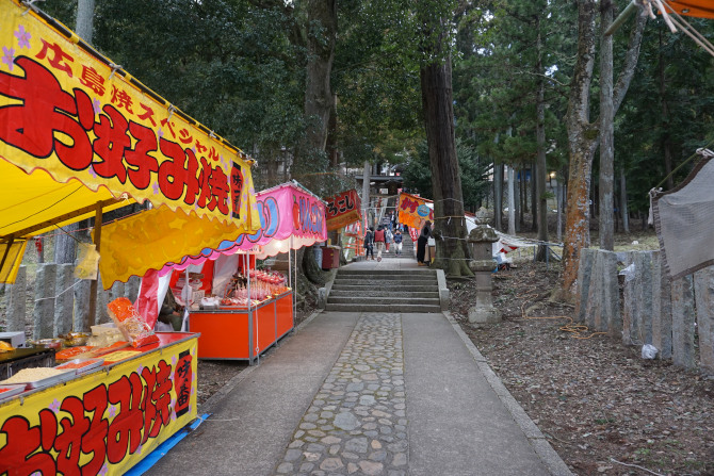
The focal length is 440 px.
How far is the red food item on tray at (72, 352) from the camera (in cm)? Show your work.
Edge pixels: (55, 356), (94, 346)
Actual size: about 37.5 cm
Size in the image = sqrt((94 - 55)^2 + (356 - 346)^2) = 40 px
Distance = focal length * actual size / size in the image = 440 * 37.5 / 40 = 412.5 cm
